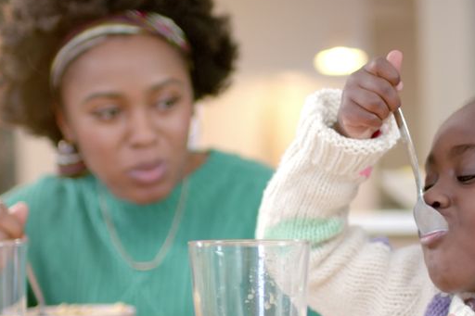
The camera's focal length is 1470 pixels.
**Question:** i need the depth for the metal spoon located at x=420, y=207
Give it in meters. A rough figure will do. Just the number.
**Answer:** 1.39

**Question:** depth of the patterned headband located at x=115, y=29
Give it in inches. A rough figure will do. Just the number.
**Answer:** 74

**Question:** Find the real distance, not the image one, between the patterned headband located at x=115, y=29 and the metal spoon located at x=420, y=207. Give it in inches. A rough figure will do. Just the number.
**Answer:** 25

